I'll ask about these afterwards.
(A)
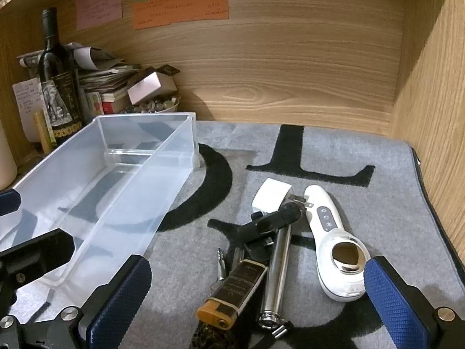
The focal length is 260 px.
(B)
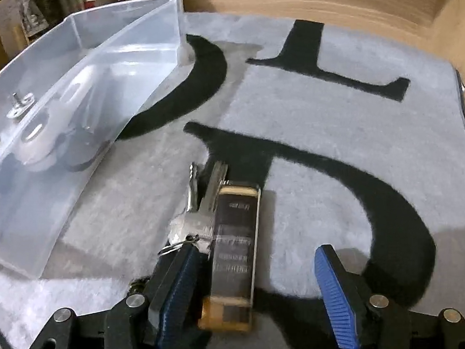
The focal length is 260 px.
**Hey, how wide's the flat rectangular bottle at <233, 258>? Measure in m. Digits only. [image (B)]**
0.022

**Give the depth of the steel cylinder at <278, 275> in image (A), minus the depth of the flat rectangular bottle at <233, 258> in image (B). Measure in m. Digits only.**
0.077

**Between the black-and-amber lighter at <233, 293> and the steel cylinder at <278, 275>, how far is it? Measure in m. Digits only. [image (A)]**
0.046

